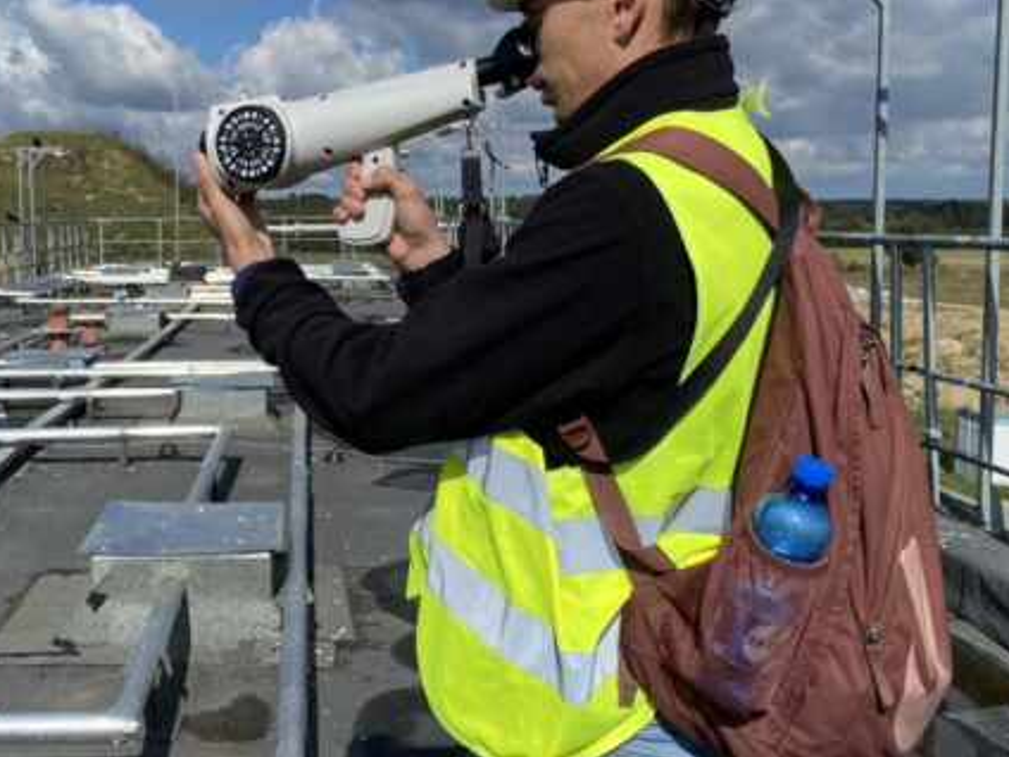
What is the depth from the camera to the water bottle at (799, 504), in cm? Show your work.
Opposite edges: (799, 455), (799, 564)
Actual size across the view ~ 12.5 cm
Size in pixels = 564 - 455 = 109 px
Focal length ~ 1100 px
Distance from the camera = focal length * actual size / size in pixels = 1100 * 12.5 / 109 = 126.1 cm
